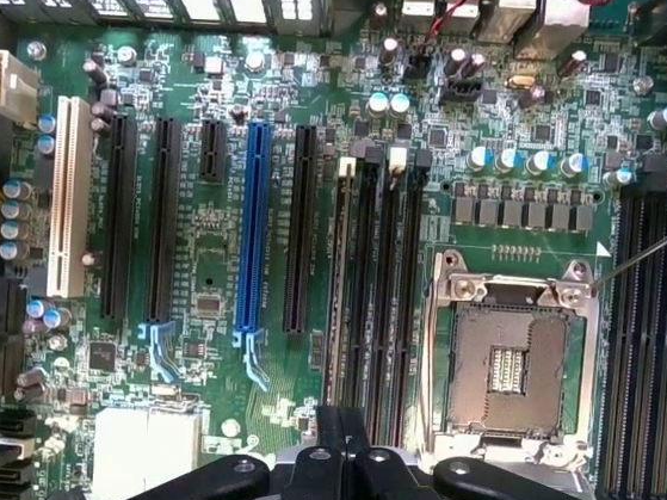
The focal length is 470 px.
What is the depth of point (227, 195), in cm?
21.2
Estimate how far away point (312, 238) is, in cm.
21.0
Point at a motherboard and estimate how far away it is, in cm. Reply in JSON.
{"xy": [267, 228], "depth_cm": 21.2}
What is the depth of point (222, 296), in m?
0.21
